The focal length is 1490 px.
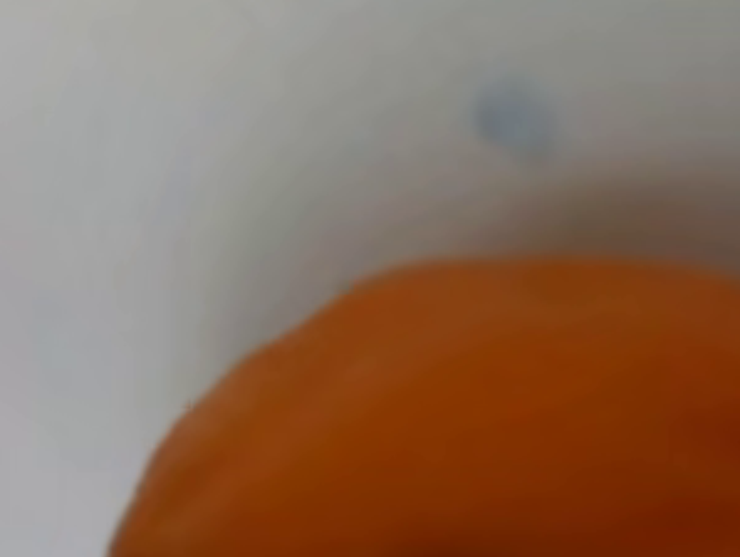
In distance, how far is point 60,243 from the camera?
0.492ft

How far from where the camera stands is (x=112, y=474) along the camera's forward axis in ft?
0.512

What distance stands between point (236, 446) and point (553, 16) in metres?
0.052

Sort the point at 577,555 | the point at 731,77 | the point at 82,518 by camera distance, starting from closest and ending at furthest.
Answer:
the point at 577,555 → the point at 731,77 → the point at 82,518

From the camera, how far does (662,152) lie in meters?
0.133

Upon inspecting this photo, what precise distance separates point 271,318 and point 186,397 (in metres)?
0.013

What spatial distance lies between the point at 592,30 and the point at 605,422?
47 millimetres

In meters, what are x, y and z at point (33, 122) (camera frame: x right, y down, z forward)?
(-0.032, -0.015, 0.147)

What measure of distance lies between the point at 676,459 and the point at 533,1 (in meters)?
0.052

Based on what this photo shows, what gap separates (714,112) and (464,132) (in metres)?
0.023

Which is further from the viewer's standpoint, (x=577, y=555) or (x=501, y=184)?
(x=501, y=184)

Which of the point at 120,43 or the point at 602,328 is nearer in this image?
the point at 602,328

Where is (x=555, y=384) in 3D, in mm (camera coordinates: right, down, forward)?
(12, 7, 98)

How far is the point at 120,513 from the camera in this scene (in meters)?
0.157

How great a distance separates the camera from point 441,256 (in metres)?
0.141

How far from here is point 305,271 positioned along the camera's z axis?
0.145 m

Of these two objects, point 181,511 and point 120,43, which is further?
point 120,43

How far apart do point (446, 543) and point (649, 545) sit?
0.49 inches

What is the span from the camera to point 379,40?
0.136 metres

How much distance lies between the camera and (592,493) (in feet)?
0.304

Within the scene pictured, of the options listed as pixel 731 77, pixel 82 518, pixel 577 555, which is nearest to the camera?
pixel 577 555

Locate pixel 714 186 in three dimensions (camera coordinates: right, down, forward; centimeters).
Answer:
(3.1, -0.8, 13.3)

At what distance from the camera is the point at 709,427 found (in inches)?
3.81
